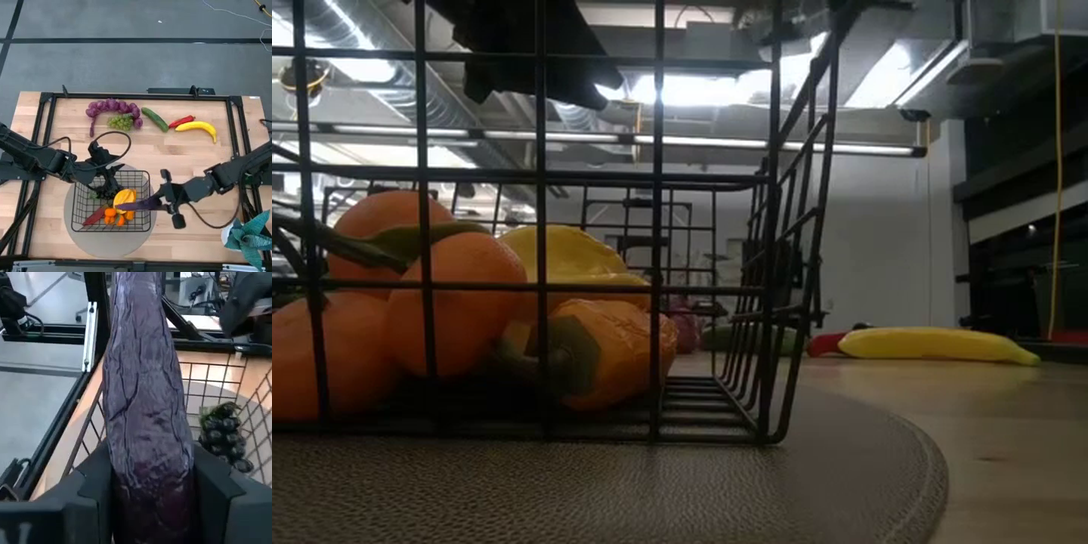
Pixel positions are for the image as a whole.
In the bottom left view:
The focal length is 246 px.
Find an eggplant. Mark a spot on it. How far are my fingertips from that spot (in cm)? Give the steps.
Where the fingertips would meet: pixel (150, 450), depth ≈ 10.9 cm
Eggplant: pixel (146, 401), depth ≈ 8.5 cm
Ahead = object depth − fingertip depth = 8.5 − 10.9 = -2.4 cm
Right of the fingertips ≈ -0.4 cm
Down from the fingertips ≈ -2.1 cm
Straight-line distance = √(ahead² + right² + down²) = √((-2.4)² + (-0.4)² + (-2.1)²) = 3.2 cm
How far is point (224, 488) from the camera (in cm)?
6.6
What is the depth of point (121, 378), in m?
0.089
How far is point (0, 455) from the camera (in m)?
1.447
